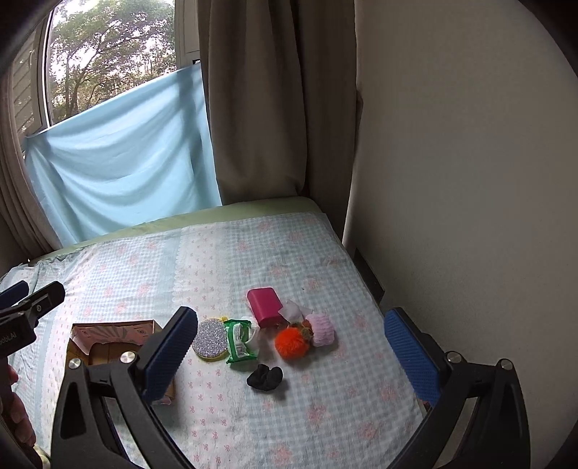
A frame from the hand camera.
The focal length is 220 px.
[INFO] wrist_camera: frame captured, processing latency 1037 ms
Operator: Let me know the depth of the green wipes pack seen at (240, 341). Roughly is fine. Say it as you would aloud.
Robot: forty-four centimetres
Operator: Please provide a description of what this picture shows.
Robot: The picture shows a black gripper over a cloth-covered table holding several small colourful items and an open box, with a curtained window behind it.
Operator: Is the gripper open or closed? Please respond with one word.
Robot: Open
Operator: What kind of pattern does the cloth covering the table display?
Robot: The cloth displays a pale checked pattern.
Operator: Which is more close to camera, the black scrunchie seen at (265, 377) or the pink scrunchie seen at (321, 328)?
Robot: the black scrunchie
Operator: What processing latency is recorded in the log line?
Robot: 1037 ms
